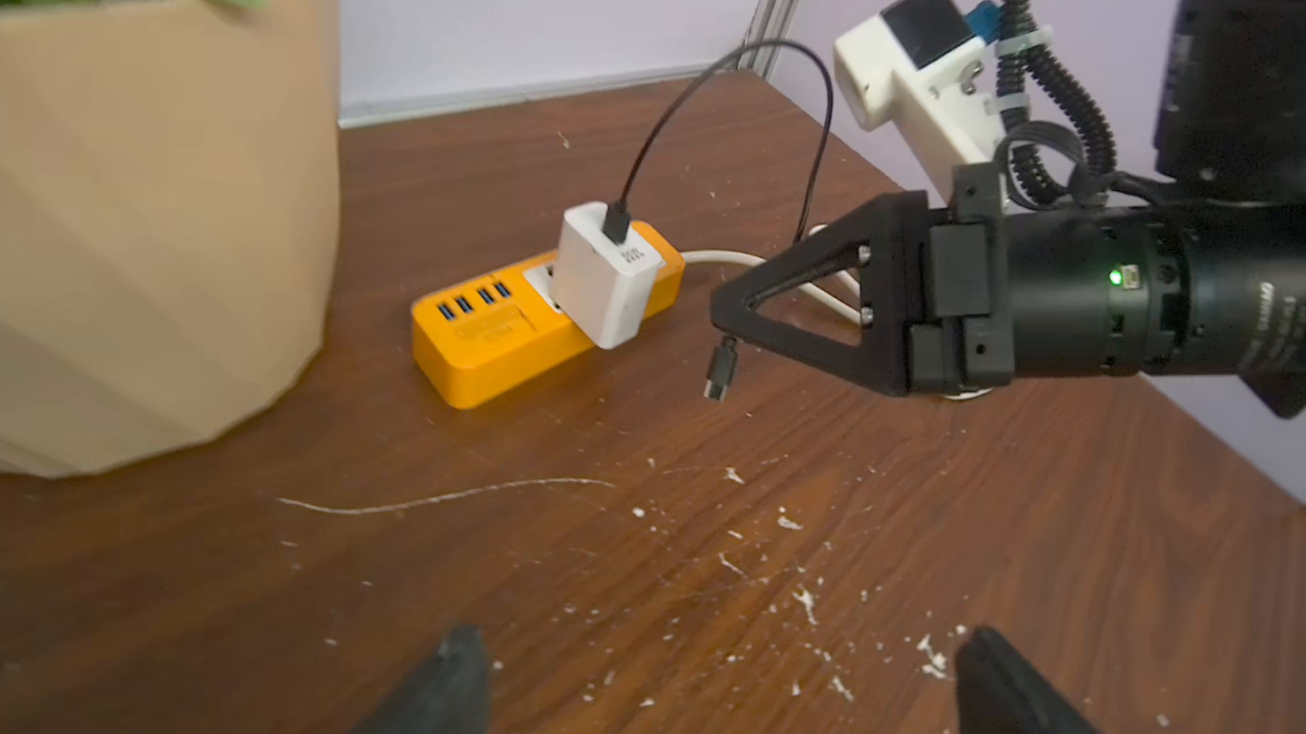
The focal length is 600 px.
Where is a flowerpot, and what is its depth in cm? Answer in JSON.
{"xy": [103, 150], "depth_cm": 14.6}
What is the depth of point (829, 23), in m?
0.637
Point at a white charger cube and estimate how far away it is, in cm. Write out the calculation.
Location: (604, 275)
Opposite edges: (561, 232), (644, 315)
Apparent size = √((644 - 561)² + (315 - 232)²) = 117 px
Actual size ≈ 5.7 cm
Depth = focal length × actual size / apparent size = 600 × 5.7 / 117 = 29.2 cm
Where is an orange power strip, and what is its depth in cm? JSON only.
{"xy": [493, 331], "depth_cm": 29.9}
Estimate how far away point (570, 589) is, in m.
0.260
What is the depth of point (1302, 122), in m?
0.158
